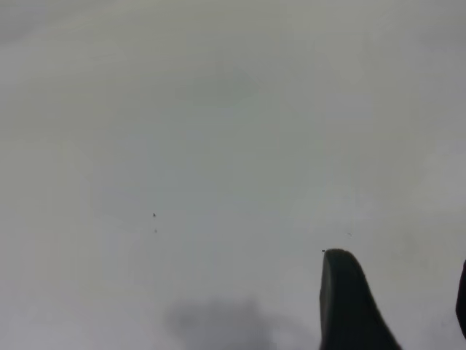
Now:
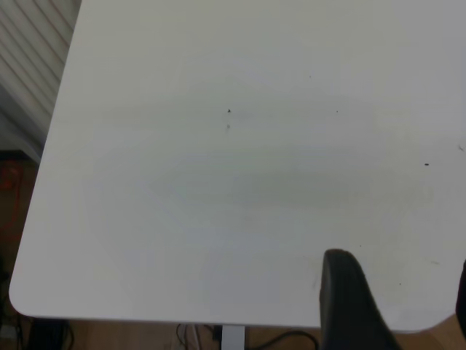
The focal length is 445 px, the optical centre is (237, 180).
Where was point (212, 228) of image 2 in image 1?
[153, 338]
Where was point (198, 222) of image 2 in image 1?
[139, 334]
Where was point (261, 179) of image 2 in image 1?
[189, 286]
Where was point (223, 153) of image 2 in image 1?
[153, 265]
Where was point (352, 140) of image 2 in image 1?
[261, 240]
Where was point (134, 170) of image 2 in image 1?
[73, 291]
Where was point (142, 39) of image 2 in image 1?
[59, 153]
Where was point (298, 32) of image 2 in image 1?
[205, 137]
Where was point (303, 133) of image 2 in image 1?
[220, 238]
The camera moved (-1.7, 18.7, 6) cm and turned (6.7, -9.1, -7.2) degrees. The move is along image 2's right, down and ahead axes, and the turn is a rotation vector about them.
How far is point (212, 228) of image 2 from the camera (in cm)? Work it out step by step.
In image 1: (153, 338)
Lens distortion: small
Without the rotation = (153, 338) rotated by (-6.7, 9.1, 7.2) degrees = (199, 387)
Shift in y = 387 - 228 = 159 px
Pixels from centre = 387 - 180 = 207 px
Depth = (focal length * move down - pixels from centre * move ahead) / shift = (445 * 18.7 - 207 * 6) / 159 = (8321.5 - 1242) / 159 = 7079.5 / 159 = 44.5 cm
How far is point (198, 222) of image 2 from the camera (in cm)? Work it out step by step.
In image 1: (139, 334)
Lens distortion: small
Without the rotation = (139, 334) rotated by (-6.7, 9.1, 7.2) degrees = (186, 380)
Shift in y = 380 - 222 = 158 px
Pixels from centre = 380 - 180 = 200 px
Depth = (focal length * move down - pixels from centre * move ahead) / shift = (445 * 18.7 - 200 * 6) / 158 = (8321.5 - 1200) / 158 = 7121.5 / 158 = 45.1 cm
